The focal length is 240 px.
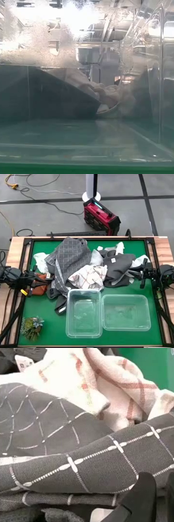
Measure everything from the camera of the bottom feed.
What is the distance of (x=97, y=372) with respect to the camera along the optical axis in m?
0.276

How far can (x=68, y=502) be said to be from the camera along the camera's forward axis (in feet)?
0.546

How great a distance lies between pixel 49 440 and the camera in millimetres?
236

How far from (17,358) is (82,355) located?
21.2cm

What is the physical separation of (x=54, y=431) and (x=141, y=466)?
3.97 inches

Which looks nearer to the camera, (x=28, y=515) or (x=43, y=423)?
(x=28, y=515)

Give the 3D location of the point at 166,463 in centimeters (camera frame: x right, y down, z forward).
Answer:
(5.6, 2.0, 16.6)

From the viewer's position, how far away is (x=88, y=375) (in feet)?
0.840

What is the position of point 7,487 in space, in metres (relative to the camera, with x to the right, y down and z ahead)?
(-0.048, 0.033, 0.164)

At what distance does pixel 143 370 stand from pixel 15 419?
0.312m

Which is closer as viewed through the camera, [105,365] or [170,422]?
[170,422]

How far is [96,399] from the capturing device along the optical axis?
0.759ft

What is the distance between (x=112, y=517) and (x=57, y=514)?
108 mm

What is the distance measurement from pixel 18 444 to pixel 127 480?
0.127 metres

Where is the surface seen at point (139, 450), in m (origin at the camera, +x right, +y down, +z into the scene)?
(0.037, 0.011, 0.166)

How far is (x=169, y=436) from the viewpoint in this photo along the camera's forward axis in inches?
6.69

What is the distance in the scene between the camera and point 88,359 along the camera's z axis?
0.879 feet

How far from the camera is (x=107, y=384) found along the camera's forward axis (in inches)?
10.98

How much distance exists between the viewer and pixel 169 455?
0.167 metres

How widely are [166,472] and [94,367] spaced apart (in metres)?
0.156
